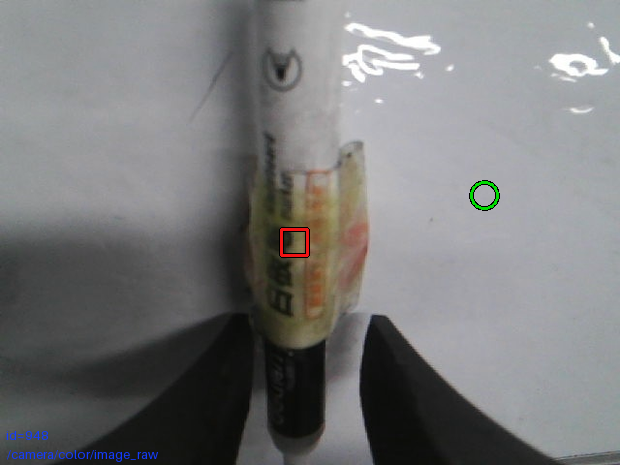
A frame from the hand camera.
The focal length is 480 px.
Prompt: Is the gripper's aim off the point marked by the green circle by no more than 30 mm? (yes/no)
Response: No.

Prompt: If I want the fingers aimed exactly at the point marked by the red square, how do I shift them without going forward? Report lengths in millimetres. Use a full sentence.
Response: The planar move that aligns the end effector with the point marked by the red square is 3 mm to the left and 36 mm up.

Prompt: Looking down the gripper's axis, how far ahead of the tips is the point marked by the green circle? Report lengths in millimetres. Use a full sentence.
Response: The forward distance from the fingertips along the gripper's axis to the point marked by the green circle is 18 mm.

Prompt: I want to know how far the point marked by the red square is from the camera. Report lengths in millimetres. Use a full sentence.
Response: The point marked by the red square lies at roughly 89 mm from the camera.

